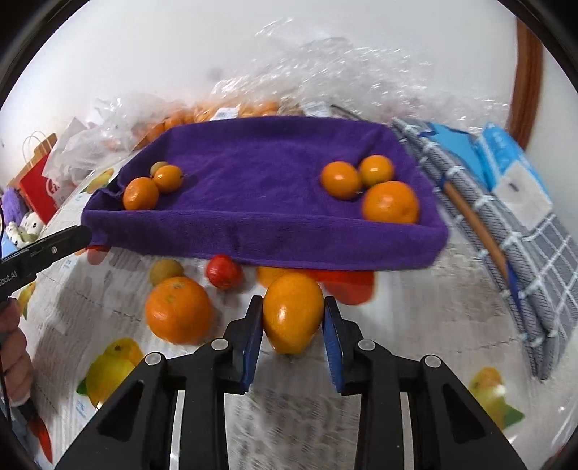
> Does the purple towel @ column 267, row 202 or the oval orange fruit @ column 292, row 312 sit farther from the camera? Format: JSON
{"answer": "purple towel"}
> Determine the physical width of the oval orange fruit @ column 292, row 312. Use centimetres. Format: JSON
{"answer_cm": 3}
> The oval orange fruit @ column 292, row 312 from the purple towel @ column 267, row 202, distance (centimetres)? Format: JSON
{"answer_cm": 12}
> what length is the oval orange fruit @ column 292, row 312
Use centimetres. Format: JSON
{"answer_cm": 4}
